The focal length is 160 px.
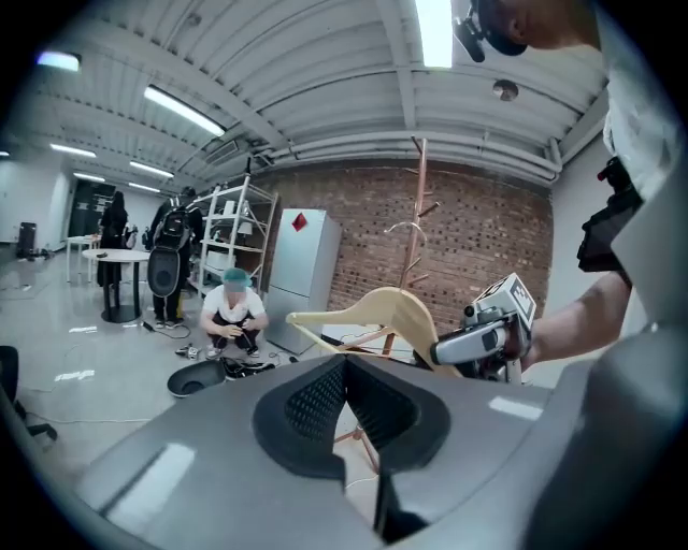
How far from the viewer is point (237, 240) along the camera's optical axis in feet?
7.283

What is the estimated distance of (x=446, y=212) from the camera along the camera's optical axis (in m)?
1.587

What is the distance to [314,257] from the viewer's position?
148.1 cm

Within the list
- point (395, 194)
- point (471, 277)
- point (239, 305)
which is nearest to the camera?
point (239, 305)

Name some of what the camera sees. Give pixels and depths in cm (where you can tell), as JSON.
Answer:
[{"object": "wooden hanger", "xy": [388, 310]}, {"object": "stand", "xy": [412, 244], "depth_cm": 62.2}]

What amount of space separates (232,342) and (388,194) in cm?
244.6

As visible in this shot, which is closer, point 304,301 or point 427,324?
point 427,324

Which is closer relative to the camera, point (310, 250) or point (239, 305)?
point (239, 305)

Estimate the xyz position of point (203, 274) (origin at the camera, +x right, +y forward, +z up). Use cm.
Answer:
(-269.3, 258.2, -3.3)

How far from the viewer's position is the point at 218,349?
1.223 metres

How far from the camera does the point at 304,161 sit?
2.303 meters

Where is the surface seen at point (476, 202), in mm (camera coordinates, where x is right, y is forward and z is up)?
(1510, 1450, 797)

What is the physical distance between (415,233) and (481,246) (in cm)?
147.0

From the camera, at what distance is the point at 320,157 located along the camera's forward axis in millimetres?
1980

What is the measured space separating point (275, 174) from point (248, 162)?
0.602 meters

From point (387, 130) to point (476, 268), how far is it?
199.9cm

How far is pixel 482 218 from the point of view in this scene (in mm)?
1434

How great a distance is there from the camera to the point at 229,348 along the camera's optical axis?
4.446ft
